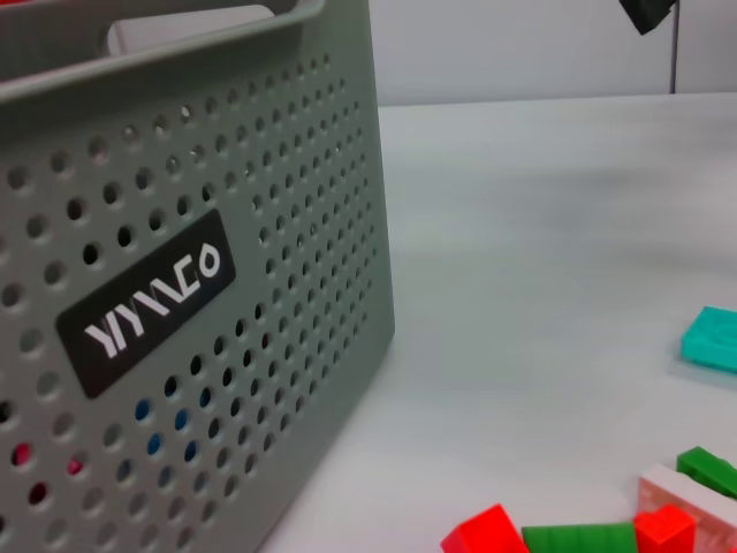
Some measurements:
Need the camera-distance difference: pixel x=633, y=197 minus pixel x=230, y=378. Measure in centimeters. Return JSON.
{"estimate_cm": 27.3}
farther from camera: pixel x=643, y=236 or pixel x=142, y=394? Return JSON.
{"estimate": "pixel x=643, y=236"}
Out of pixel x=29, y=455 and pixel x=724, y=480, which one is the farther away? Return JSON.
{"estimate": "pixel x=724, y=480"}
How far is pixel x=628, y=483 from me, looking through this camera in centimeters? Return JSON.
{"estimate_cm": 23.9}
